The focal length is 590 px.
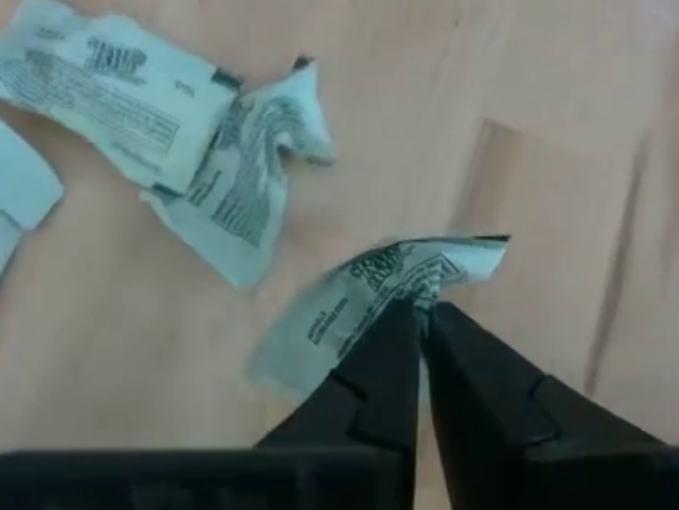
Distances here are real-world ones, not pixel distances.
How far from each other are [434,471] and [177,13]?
0.417 feet

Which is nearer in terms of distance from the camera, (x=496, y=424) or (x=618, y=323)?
(x=496, y=424)

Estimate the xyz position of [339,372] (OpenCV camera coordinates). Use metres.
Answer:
(0.000, 0.015, 0.078)

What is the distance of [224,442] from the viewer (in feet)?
0.431

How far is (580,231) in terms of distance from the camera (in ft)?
0.482

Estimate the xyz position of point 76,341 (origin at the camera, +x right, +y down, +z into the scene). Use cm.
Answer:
(-5.7, 1.9, 13.3)

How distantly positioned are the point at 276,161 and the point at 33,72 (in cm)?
5.8

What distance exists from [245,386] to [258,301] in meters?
0.019

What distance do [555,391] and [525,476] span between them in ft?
0.047

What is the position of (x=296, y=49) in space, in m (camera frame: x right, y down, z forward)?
(-0.011, -0.053, 0.149)

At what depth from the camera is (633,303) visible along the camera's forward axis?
0.145 metres

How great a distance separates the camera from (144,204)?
0.457 feet

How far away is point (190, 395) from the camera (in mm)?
133

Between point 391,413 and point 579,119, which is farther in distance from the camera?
point 579,119

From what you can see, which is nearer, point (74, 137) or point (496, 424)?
point (496, 424)

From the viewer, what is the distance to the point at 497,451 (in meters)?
0.069

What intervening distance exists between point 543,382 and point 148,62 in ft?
0.363

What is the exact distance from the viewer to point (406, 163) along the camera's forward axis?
14.6cm

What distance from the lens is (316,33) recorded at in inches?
5.93

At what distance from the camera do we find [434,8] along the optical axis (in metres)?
0.155

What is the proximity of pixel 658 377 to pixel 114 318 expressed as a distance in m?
0.130
